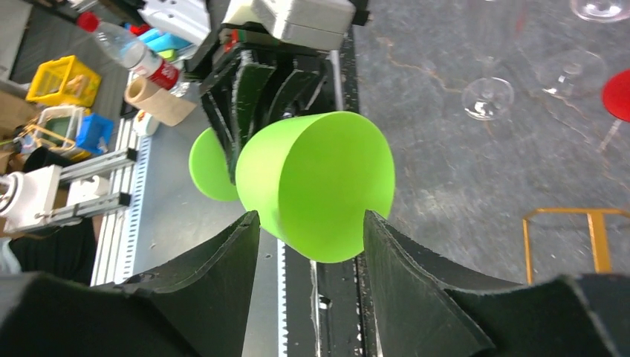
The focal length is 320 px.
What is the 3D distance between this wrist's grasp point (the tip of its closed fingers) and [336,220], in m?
0.027

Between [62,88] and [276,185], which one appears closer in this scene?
[276,185]

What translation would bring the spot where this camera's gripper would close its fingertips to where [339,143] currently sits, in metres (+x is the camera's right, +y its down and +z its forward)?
(0.014, -0.036, 0.017)

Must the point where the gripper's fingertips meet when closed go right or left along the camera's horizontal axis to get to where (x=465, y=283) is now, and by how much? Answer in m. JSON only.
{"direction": "right", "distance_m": 0.033}

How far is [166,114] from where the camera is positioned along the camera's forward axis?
0.673 metres

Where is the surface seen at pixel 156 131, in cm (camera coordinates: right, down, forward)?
(-36.5, -11.3, 74.3)

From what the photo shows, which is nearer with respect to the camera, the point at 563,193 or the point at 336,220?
the point at 336,220

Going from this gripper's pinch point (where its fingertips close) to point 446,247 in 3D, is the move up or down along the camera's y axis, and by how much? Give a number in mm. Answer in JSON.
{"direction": "down", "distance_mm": 72}

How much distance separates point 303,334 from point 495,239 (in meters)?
0.292

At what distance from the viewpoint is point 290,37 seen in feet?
0.518

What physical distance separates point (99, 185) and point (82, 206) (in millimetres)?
58

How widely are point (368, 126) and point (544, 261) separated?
0.337 metres

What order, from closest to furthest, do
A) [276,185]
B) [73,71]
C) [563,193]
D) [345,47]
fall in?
[276,185]
[563,193]
[345,47]
[73,71]

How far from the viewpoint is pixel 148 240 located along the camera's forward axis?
649mm

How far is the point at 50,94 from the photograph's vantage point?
227.3cm

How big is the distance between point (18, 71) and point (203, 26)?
159.13 inches

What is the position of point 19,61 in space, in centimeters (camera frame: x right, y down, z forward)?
(-301.9, -121.6, 327.3)

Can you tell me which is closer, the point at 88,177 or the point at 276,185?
the point at 276,185

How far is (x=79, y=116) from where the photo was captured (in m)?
2.180

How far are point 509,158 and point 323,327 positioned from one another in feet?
1.126

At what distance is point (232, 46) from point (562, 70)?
453 mm

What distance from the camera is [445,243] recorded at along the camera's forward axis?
42.4 cm

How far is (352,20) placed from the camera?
0.172m

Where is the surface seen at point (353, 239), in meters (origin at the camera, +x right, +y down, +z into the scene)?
(0.022, 0.034, 0.180)

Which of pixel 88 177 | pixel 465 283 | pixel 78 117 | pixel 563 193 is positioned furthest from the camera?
pixel 78 117

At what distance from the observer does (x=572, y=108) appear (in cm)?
40.9

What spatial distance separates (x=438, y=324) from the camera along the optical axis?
0.199 feet
